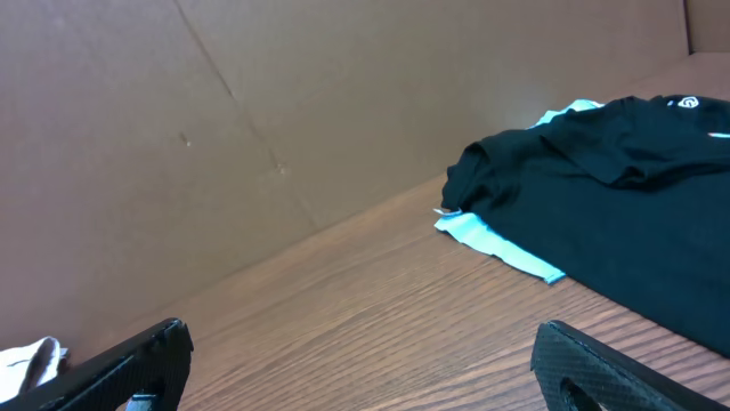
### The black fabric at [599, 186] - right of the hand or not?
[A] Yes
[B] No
[A]

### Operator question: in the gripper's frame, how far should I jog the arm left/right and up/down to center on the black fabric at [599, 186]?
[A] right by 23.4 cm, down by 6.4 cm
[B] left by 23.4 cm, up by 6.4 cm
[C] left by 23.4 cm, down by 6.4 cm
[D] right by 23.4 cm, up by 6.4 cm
[A]

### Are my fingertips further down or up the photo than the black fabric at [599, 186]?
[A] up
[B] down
[B]

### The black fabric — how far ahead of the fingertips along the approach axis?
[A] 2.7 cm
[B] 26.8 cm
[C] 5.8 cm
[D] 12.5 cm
[B]

